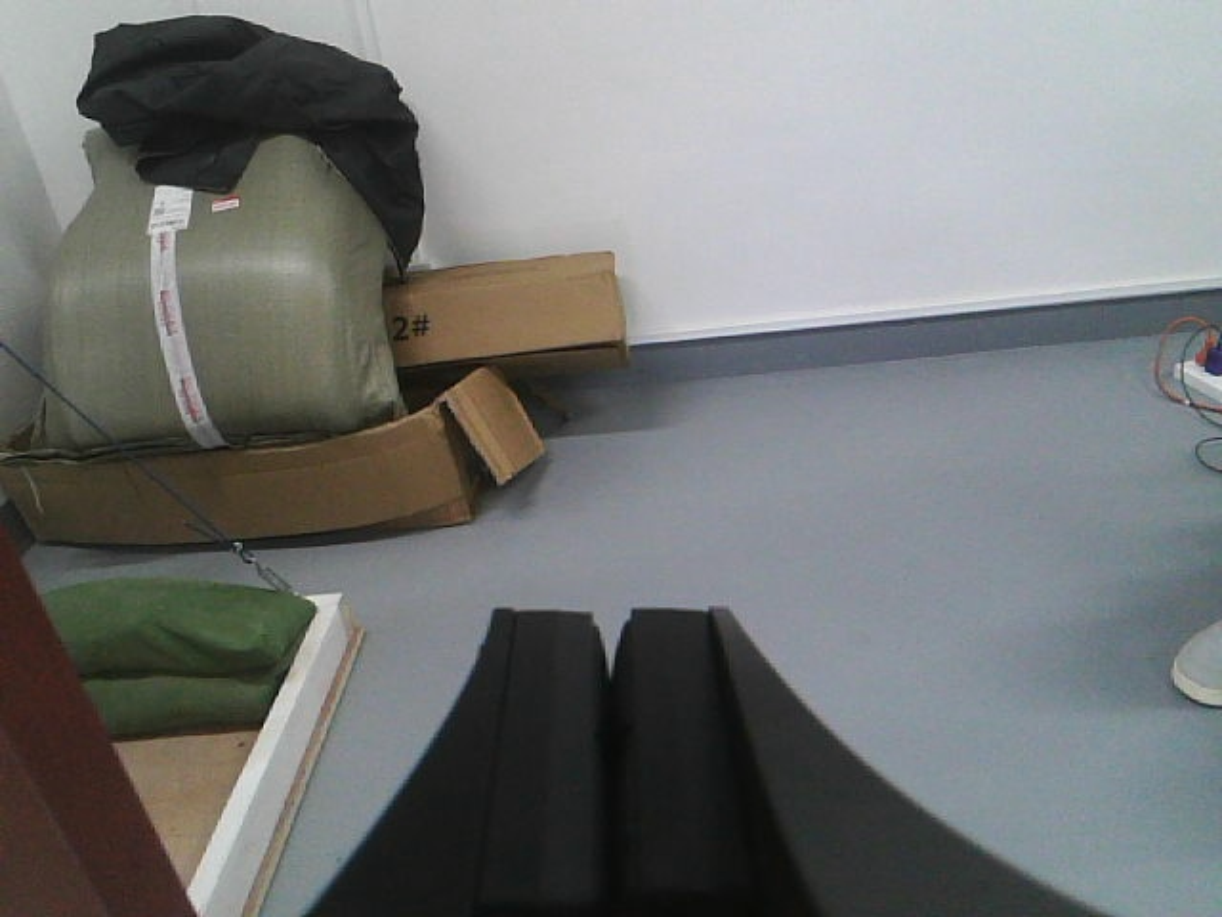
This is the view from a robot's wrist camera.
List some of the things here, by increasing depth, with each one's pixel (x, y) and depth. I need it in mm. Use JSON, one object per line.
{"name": "green sandbag", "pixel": [130, 627], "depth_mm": 1353}
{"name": "green sandbag", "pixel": [146, 705], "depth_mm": 1370}
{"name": "large green bag", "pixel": [279, 277], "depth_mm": 1662}
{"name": "black jacket", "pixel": [197, 96], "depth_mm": 1712}
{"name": "cardboard box", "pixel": [426, 467], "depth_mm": 1761}
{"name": "cardboard box", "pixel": [554, 314], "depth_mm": 1920}

